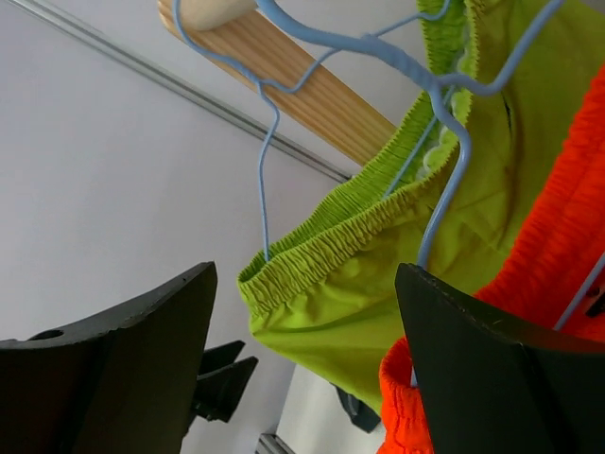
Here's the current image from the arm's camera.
Prompt: I'm checking: pixel column 309, row 239 further than 0.8 meters from the camera? Reply YES or NO.
Response: NO.

Prompt: How much distance separates the camera from pixel column 32, row 312? (in metres) Round it.
Response: 0.65 meters.

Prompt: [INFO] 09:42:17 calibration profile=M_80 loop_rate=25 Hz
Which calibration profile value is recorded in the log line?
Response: The recorded calibration profile is M_80.

Prompt: Which one's nearer, the lime shorts near column 364, row 293 or the orange waistband near column 548, row 273?
Response: The orange waistband.

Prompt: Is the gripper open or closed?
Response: The gripper is open.

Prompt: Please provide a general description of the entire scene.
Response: Two brightly coloured fabric items, one lime green and one orange-red, are seen close to the camera alongside bluish-grey wire or cord and a piece of light-coloured wood. Dark gripper fingers extend into the lower part of the view. The background consists of plain, pale surfaces.

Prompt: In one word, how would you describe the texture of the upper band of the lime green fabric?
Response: Gathered

Prompt: Between pixel column 181, row 136 and pixel column 537, row 215, which is further from where the shot was taken?
Response: Pixel column 181, row 136.

